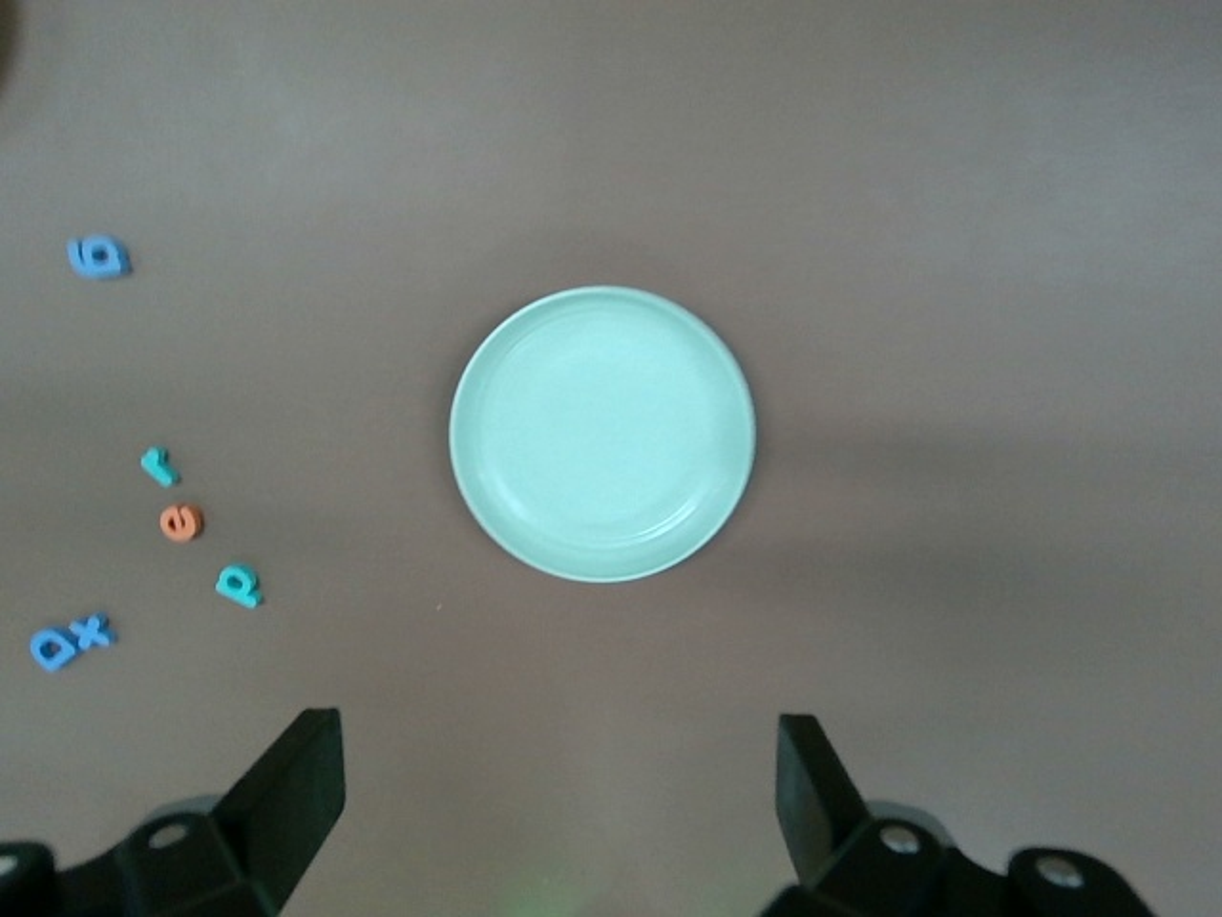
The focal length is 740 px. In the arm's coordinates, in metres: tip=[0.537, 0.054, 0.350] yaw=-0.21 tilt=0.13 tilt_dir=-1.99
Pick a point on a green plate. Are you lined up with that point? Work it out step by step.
Green plate: pixel (604, 419)
Going straight down, the gripper lands at: (608, 425)
Error right in the image ≈ -0.003 m
Error up in the image ≈ 0.004 m
Image right, in the arm's axes = (cos(yaw), sin(yaw)) = (cos(-0.21), sin(-0.21)) = (0.978, -0.208)
Image up, in the arm's axes = (-sin(yaw), cos(yaw)) = (0.208, 0.978)
Move = error right × image right + error up × image up = -0.003 × (0.978, -0.208) + 0.004 × (0.208, 0.978) = (-0.002, 0.005) m
Target = tip + move = (0.537, 0.054) + (-0.002, 0.005) = (0.535, 0.059) m
Distance to move = √((-0.002)² + 0.005²) = 0.005 m
Lined up (within 0.02 m)? 0.005 < 0.02, so yes
